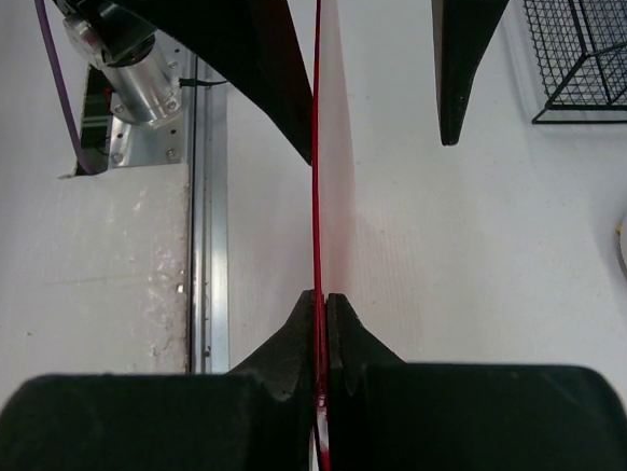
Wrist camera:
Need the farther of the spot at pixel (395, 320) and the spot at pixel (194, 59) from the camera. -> The spot at pixel (194, 59).
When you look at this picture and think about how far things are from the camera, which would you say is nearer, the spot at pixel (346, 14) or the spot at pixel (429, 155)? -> The spot at pixel (429, 155).
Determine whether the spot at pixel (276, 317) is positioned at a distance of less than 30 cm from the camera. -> No.
